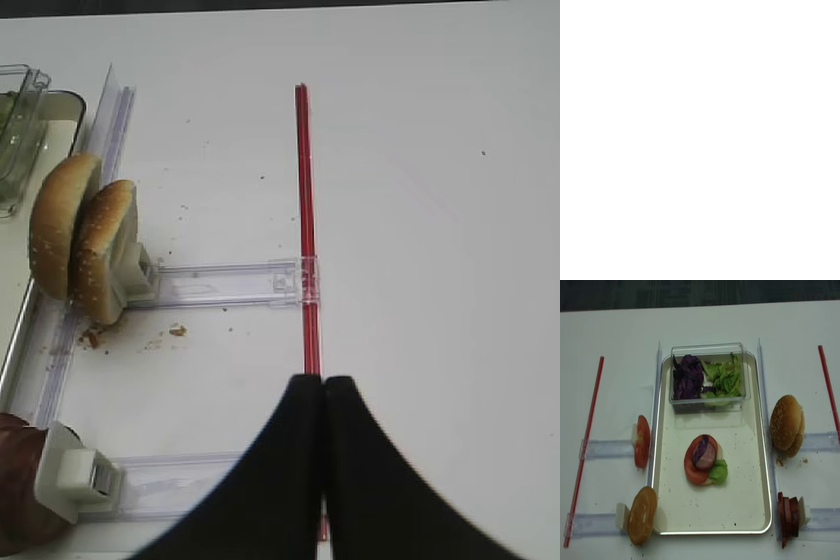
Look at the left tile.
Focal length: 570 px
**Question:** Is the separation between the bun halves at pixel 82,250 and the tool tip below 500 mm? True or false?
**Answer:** true

